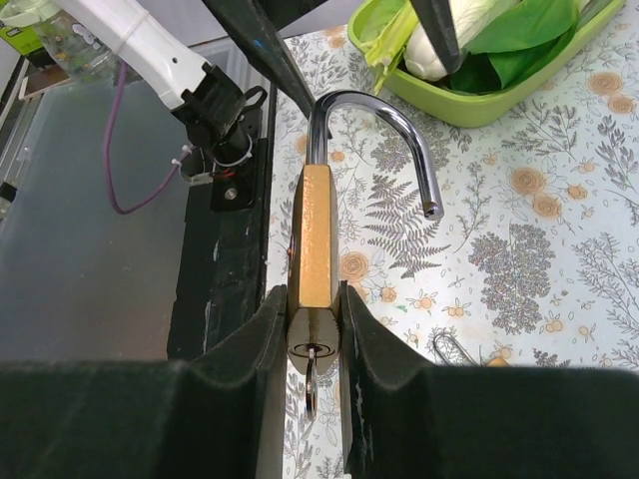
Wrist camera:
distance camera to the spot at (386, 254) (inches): 18.9
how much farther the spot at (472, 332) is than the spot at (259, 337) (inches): 12.7
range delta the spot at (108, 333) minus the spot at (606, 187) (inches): 3.5
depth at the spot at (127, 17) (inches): 16.6
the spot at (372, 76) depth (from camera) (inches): 24.2
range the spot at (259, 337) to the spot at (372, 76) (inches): 23.7
